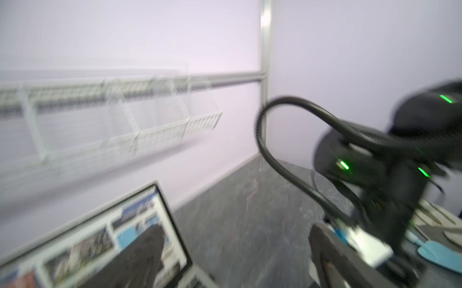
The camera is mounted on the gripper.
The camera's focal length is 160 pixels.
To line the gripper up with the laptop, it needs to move 254 millimeters left.
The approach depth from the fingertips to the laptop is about 86 millimeters.
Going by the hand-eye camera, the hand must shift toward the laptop down.
